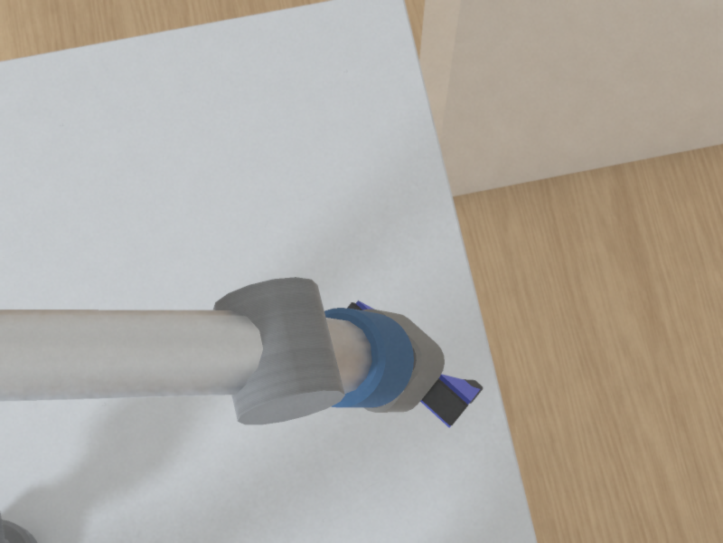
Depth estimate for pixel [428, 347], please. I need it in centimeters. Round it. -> 76 centimetres
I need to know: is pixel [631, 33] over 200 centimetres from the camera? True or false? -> false
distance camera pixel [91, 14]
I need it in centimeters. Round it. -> 219 centimetres
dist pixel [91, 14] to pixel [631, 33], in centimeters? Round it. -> 95 centimetres
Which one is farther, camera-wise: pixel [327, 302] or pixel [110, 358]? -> pixel [327, 302]
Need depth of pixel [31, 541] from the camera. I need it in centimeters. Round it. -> 114 centimetres
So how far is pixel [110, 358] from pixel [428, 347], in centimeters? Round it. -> 23 centimetres
